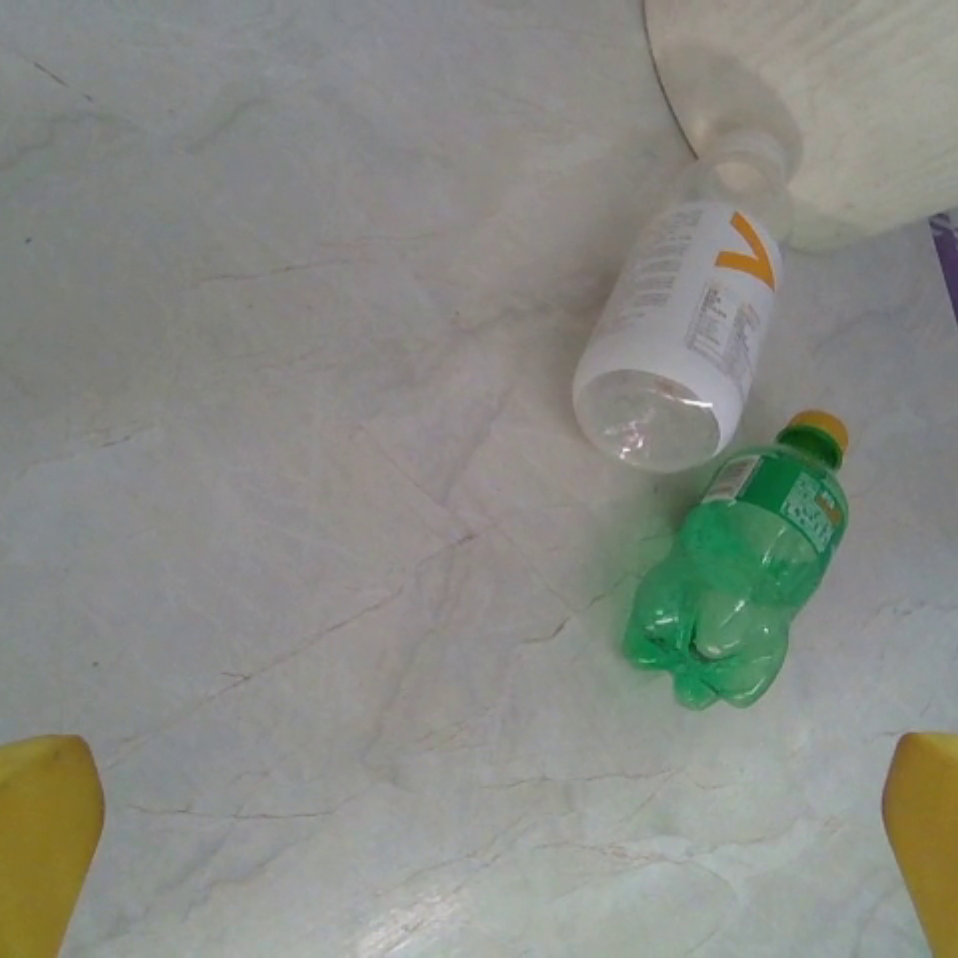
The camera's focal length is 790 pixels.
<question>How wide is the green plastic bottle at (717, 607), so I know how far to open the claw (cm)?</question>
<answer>Around 5.7 centimetres across.</answer>
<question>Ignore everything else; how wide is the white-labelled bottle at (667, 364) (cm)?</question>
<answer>Around 6.2 centimetres across.</answer>
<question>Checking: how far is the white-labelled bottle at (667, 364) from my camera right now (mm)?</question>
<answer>Depth: 281 millimetres.</answer>
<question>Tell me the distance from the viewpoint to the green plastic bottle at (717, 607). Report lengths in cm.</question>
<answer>28.9 centimetres from the camera.</answer>
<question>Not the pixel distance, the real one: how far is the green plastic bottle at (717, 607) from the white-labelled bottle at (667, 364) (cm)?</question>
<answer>Roughly 9.1 centimetres.</answer>
